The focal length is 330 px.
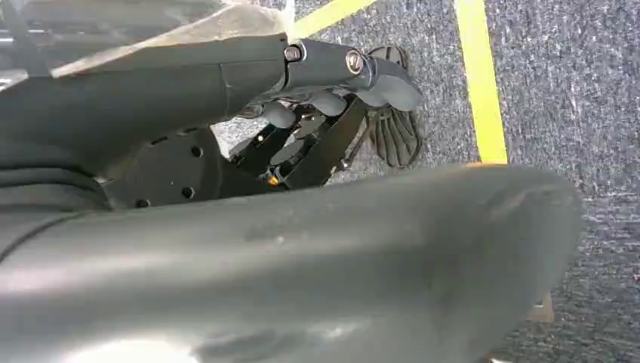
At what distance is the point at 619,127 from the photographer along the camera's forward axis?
13.33 inches

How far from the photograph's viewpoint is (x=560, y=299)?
0.41m

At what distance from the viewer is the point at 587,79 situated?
34.8cm

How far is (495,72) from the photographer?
408 millimetres

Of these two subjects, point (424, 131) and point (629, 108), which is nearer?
point (629, 108)

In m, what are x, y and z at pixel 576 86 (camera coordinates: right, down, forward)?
(0.283, -0.107, 0.357)

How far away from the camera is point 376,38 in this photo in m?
0.50

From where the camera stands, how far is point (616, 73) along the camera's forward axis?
1.081 feet

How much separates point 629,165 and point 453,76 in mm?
214

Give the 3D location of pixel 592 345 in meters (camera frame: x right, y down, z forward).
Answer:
(0.327, 0.194, 0.389)

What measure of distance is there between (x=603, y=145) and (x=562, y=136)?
0.125 ft

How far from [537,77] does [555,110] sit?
0.04 meters

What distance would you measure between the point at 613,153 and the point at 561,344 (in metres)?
0.25

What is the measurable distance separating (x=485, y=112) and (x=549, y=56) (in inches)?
3.48

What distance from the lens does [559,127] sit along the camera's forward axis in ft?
1.23

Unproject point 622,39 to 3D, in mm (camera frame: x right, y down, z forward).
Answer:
(299, -142, 321)

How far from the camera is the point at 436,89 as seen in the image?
1.494 ft

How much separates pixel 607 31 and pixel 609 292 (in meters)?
0.28

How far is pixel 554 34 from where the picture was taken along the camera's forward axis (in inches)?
14.11

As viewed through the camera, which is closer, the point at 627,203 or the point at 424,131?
the point at 627,203
